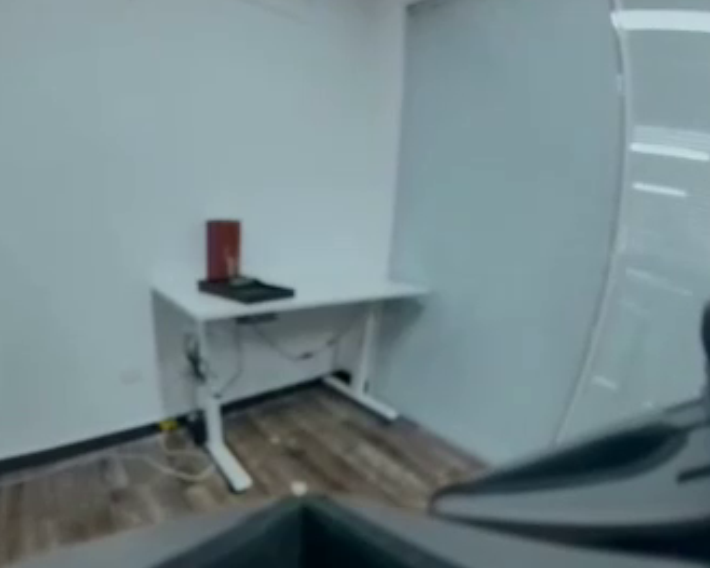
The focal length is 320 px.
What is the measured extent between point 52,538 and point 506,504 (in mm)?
1405

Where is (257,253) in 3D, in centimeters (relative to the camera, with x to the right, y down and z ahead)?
(-47.6, -15.8, 156.8)

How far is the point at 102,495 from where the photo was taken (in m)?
0.847

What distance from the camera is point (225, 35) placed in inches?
49.20

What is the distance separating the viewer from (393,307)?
6.146 ft

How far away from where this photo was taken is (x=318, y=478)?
121.3cm

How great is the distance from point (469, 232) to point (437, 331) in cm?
52.4

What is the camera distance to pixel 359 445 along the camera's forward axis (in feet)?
4.840

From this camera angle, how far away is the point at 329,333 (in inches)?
79.10

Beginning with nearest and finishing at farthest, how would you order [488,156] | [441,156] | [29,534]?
1. [29,534]
2. [488,156]
3. [441,156]

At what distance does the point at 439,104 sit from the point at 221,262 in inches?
51.67

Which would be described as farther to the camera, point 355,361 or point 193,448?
point 355,361

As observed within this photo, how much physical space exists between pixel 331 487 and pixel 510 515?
134.4 centimetres

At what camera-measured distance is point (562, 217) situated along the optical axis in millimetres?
1264

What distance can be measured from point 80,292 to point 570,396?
204.7 centimetres

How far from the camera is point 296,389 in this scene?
1.892m

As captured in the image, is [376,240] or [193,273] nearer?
[193,273]

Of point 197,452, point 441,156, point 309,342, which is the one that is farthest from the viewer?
point 309,342

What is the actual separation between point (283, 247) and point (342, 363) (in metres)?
0.903

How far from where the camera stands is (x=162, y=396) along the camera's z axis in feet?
4.221

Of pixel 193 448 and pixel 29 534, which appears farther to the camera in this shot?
pixel 193 448

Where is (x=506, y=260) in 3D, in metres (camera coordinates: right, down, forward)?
(0.674, -0.116, 1.436)

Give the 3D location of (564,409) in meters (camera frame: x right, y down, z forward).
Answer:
(0.929, 0.508, 1.261)
